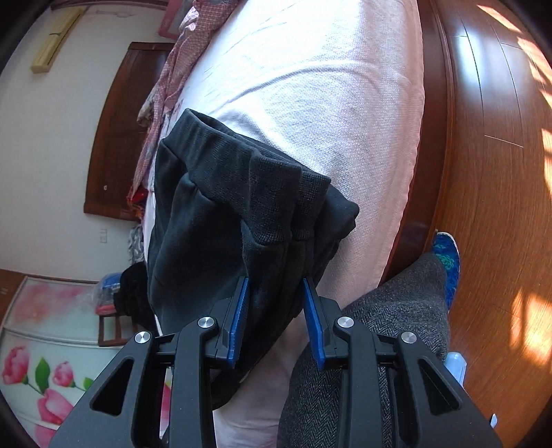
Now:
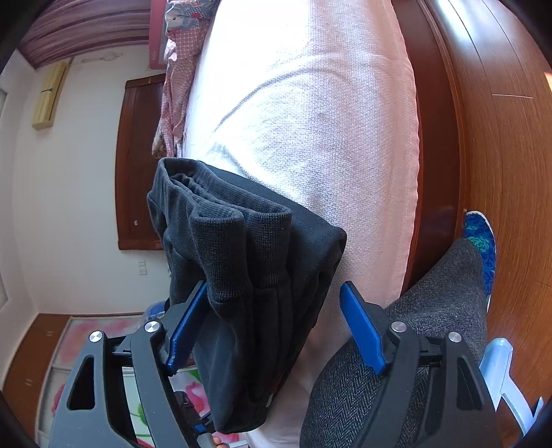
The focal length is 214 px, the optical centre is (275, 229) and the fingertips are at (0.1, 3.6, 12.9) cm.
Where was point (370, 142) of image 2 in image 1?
[384, 142]
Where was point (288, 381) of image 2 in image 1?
[267, 356]
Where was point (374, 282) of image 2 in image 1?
[364, 264]
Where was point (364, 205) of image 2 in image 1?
[371, 191]
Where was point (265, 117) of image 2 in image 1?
[300, 97]
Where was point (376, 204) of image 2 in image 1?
[379, 194]
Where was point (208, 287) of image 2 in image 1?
[246, 230]
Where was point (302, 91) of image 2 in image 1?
[340, 86]
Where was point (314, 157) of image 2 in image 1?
[340, 141]
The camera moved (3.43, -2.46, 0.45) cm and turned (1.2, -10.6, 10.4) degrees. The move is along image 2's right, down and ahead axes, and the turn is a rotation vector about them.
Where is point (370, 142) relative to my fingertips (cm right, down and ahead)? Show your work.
Same point in image 1: (384, 142)
Lens distortion: too large to triangulate
Depth ≈ 12.0 cm
Right of the camera ≈ 6.1 cm
Down from the camera ≈ -5.7 cm
From the fingertips = (right, down, depth) − fingertips = (6.1, -5.7, 12.0) − (0.1, 3.6, 12.9) = (6.0, -9.3, -0.9) cm
Between the fingers? no
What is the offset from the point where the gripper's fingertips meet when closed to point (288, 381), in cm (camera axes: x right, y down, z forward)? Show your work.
Same point in image 1: (267, 356)
Lens distortion: large, but it has little effect on this depth
Corrected for the turn = (267, 356) rotated by (-1.2, 10.6, -10.4) degrees = (331, 360)
Parallax in x = 331 − 288 = 43 px
Pixels from centre = 331 − 275 = 56 px
Depth = (focal length × move right − pixels from centre × move ahead) / parallax = (214 × 3.43 − 56 × 0.45) / 43 = (734.02 − 25.2) / 43 = 708.82 / 43 = 16.5 cm
Right of the camera ≈ 1.2 cm
Down from the camera ≈ 14.4 cm
From the fingertips = (right, down, depth) − fingertips = (1.2, 14.4, 16.5) − (0.1, 3.6, 12.9) = (1.1, 10.8, 3.6) cm
Between the fingers? no
